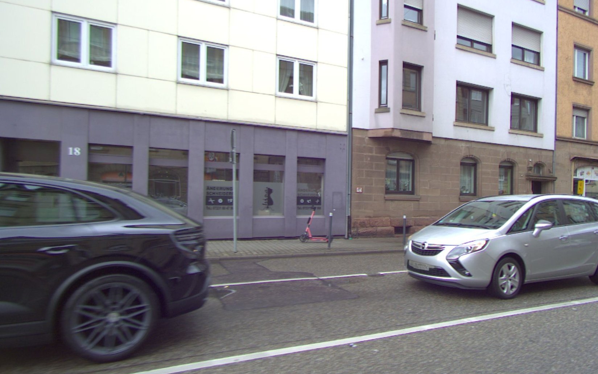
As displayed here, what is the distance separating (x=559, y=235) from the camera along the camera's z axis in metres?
5.88

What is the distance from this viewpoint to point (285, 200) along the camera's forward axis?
40.9 ft

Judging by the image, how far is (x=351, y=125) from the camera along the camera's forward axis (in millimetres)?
13570

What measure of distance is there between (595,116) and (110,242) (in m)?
25.4

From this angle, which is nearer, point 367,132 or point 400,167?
point 367,132

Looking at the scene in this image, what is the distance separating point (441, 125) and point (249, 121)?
8477mm

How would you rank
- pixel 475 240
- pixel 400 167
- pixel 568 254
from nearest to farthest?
1. pixel 475 240
2. pixel 568 254
3. pixel 400 167

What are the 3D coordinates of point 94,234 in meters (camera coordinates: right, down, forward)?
(-1.78, 0.40, 3.20)

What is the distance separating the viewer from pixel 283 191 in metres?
12.4

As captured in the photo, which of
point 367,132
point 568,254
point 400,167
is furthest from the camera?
point 400,167

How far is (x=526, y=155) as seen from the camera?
17.5 metres

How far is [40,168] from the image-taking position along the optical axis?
1352 cm

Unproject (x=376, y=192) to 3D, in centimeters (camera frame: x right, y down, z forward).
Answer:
(310, 21, 1404)

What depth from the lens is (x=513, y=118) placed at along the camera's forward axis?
65.2 feet

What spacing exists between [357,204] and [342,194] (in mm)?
853

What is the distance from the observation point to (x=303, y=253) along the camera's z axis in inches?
397

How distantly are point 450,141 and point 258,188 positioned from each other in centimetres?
903

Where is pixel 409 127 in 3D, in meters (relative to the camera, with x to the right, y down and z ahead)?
(4.34, -2.24, 13.83)

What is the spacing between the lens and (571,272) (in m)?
6.11

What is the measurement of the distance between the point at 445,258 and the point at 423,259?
0.36 metres

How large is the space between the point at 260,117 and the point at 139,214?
8982mm

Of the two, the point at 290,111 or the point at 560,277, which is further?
the point at 290,111

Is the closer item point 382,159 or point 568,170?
point 382,159
